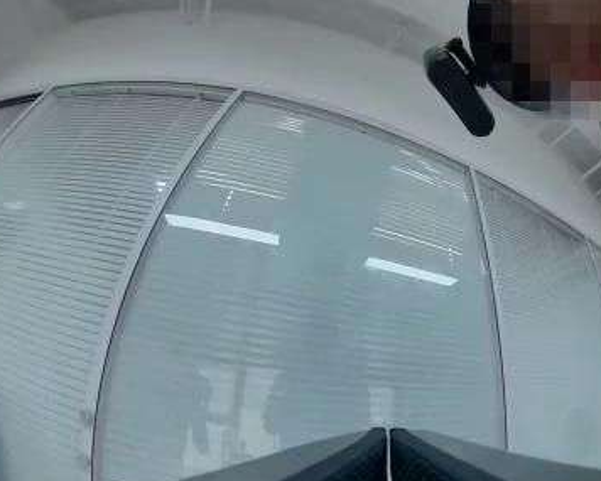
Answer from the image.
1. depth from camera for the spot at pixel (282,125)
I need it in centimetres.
Approx. 96.2 cm
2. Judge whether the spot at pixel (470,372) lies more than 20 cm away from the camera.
Yes
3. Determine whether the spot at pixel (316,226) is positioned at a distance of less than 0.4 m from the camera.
No
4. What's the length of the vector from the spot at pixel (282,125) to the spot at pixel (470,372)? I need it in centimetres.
Approx. 103.7 cm
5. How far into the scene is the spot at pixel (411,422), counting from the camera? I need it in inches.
Approx. 18.3 in
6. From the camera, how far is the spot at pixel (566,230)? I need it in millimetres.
Approx. 990 mm
